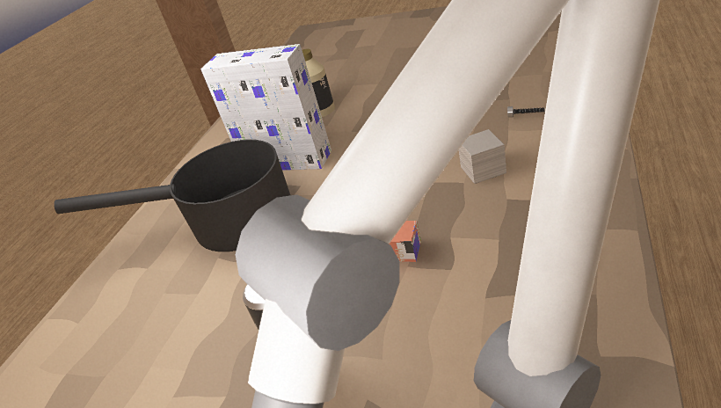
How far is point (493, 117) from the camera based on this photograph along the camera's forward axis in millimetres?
967

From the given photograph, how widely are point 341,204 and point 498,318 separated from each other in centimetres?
39.0

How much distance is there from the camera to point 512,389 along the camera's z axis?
1.379ft

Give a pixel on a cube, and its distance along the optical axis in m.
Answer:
(483, 156), 0.803 m

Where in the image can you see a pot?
(207, 185)

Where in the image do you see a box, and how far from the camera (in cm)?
[270,103], 89.6 cm

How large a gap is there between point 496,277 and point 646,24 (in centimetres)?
41.1

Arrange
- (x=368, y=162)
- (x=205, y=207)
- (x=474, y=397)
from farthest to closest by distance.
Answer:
(x=205, y=207) → (x=474, y=397) → (x=368, y=162)

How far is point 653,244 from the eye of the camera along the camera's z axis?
57.60 inches

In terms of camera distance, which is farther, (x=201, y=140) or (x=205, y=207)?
(x=201, y=140)

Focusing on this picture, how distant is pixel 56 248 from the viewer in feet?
6.88

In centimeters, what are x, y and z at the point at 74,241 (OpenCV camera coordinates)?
(-110.2, 14.4, 210.8)

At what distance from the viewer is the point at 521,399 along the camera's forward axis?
414mm

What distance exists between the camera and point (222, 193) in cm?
94.3

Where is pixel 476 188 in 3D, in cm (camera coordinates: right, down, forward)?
(17.2, -2.3, 81.8)

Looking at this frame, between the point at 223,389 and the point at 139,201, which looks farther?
the point at 139,201

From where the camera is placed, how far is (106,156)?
2.65m

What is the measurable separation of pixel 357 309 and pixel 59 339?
0.63m

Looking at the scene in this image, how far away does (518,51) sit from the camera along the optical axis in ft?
0.93

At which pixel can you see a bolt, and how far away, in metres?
[523, 111], 0.940 metres

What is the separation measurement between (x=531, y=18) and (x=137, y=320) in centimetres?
66.6
